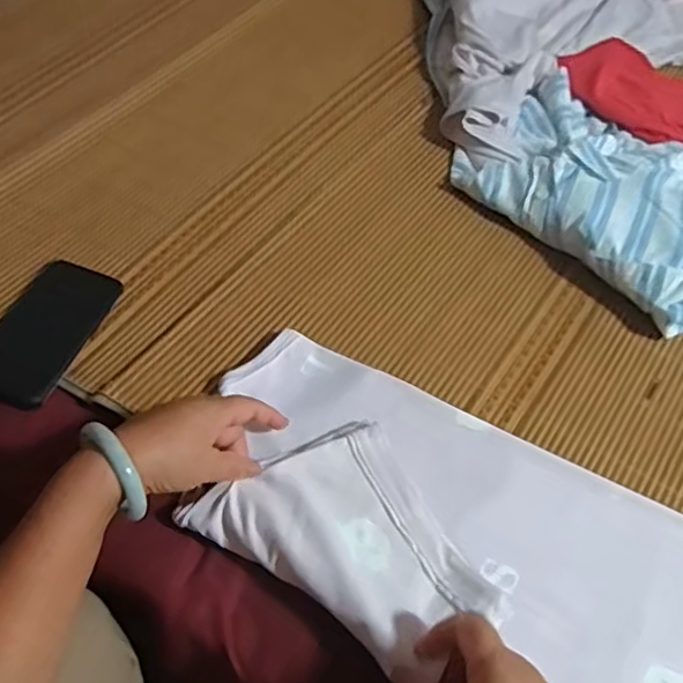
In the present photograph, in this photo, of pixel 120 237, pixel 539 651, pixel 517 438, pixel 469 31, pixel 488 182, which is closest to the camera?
pixel 539 651

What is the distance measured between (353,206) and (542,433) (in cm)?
32.7

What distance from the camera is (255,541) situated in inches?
19.04

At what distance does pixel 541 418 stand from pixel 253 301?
0.942 feet

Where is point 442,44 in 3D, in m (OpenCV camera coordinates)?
(0.126, -0.397, 1.010)

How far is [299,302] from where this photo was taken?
68.3 centimetres

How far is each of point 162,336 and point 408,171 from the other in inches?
14.69

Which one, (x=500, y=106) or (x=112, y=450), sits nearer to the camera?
(x=112, y=450)

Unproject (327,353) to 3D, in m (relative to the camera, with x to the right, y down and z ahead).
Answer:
(-0.017, 0.013, 0.629)

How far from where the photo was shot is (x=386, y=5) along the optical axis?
3.441 feet

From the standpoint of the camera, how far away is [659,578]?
53.3 cm

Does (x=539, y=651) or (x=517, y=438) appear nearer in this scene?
(x=539, y=651)

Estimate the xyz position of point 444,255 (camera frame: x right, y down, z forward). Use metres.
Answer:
(0.101, -0.085, 0.755)

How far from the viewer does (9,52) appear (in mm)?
897

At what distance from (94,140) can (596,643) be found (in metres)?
0.709

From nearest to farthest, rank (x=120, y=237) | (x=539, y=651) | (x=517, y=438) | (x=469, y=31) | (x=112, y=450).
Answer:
(x=112, y=450)
(x=539, y=651)
(x=517, y=438)
(x=120, y=237)
(x=469, y=31)

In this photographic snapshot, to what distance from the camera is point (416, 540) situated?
50.9cm

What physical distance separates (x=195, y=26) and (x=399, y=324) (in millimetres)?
575

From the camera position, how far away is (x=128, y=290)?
65.2 cm

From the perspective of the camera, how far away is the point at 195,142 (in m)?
0.815

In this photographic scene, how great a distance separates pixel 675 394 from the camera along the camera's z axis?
675 millimetres

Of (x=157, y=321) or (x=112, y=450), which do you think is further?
(x=157, y=321)

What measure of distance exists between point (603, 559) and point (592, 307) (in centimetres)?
27.6
